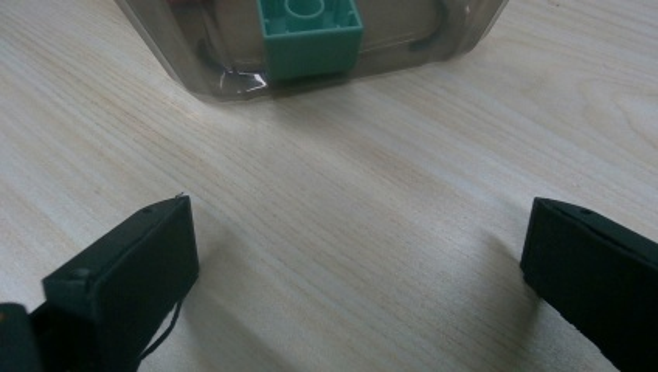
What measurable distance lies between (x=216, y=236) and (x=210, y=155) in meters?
0.029

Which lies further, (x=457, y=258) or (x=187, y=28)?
(x=187, y=28)

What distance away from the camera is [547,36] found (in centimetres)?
14.0

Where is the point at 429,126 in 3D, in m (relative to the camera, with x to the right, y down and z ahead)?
(0.036, -0.021, 0.120)

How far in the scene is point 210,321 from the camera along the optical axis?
91mm

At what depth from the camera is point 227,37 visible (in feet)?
0.452

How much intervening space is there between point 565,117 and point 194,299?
138mm

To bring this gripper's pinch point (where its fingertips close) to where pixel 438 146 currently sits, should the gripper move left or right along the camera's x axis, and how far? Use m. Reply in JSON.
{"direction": "right", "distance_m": 0.029}

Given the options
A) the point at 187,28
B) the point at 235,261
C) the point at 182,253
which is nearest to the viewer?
the point at 182,253

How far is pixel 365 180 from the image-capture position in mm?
110

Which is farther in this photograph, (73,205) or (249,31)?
(249,31)

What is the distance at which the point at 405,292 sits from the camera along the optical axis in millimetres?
94

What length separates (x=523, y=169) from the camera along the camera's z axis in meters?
0.111

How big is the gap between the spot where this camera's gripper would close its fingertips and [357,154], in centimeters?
1.7

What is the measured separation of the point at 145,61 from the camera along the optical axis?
0.443 ft

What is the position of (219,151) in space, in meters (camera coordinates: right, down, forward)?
(-0.037, -0.012, 0.115)

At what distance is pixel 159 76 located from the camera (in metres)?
0.131

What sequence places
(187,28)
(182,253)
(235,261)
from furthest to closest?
(187,28) > (235,261) > (182,253)

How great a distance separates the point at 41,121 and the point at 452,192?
14.7 cm

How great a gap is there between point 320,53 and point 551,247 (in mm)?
85

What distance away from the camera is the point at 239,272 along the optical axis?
9.7 centimetres

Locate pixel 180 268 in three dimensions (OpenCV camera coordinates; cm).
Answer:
(-3.3, 1.9, 7.6)

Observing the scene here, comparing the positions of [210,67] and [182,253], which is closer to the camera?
[182,253]

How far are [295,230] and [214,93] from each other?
61 millimetres

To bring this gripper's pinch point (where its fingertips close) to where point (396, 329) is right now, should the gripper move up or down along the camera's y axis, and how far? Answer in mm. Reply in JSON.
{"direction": "down", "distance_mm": 32}

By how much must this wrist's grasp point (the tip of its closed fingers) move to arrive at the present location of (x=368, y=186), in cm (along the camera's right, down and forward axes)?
(0.4, -0.6, -0.4)
